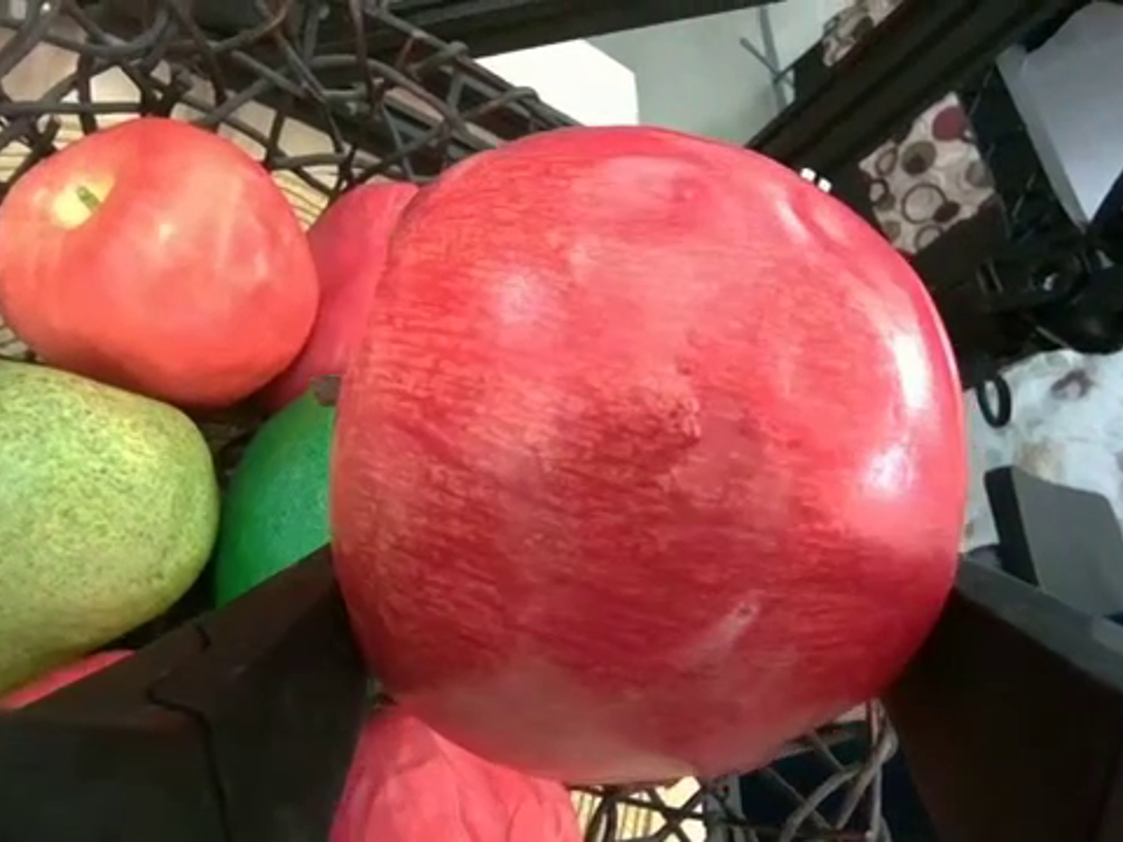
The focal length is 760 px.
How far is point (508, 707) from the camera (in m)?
0.081
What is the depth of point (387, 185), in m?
0.228
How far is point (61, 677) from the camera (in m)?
0.153
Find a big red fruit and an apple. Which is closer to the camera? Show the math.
Big red fruit: pixel (651, 466), depth ~ 7.0 cm
Apple: pixel (155, 291), depth ~ 17.0 cm
Compare the depths: 7.0 < 17.0
Closer: big red fruit
